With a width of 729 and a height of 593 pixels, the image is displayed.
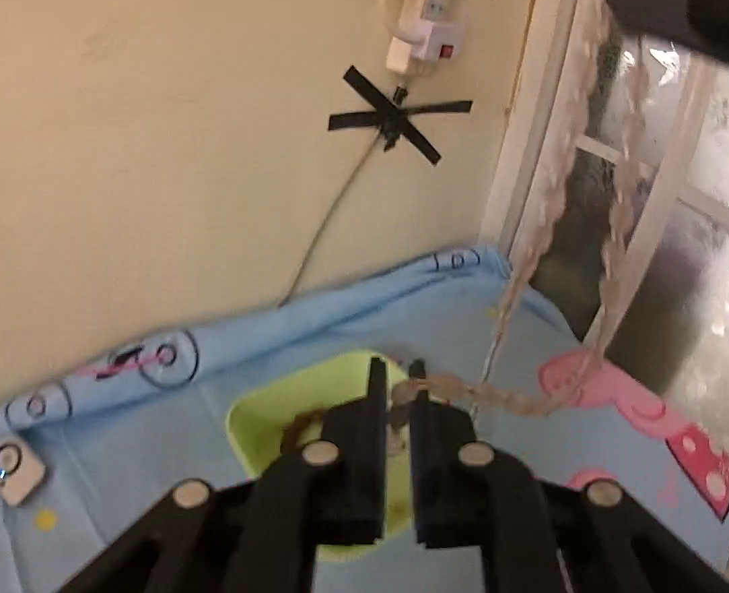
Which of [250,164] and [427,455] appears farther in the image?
[250,164]

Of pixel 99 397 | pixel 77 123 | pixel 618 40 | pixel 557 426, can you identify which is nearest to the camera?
pixel 77 123

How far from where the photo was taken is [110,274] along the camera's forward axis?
33.8 cm

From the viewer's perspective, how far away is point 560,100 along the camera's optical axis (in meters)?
0.544

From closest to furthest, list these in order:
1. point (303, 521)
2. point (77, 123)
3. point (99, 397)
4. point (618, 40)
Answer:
point (303, 521) → point (77, 123) → point (99, 397) → point (618, 40)

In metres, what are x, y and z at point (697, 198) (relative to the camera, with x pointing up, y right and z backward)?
(0.126, 0.440, -0.410)

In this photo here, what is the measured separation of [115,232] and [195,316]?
0.443ft

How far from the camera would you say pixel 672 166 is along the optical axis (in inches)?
16.36

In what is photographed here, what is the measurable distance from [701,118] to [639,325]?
1.076ft

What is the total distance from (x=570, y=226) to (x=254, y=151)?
20.32 inches

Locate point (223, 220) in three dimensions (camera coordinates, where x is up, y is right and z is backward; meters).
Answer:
(0.074, -0.140, -0.392)

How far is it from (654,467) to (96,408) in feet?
1.965

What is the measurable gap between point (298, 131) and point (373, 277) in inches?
9.45

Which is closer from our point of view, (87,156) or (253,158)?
(87,156)

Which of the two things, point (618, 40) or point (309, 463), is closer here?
point (309, 463)

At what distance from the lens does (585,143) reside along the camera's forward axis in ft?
1.812

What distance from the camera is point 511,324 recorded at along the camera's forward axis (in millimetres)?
553

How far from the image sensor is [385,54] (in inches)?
15.57

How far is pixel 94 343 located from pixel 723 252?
0.766 metres

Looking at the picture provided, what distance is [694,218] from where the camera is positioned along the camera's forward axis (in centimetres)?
42.7

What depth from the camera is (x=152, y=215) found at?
340 mm

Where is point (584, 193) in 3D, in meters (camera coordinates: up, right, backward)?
(0.163, 0.351, -0.585)

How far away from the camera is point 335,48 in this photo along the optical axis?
0.359 m
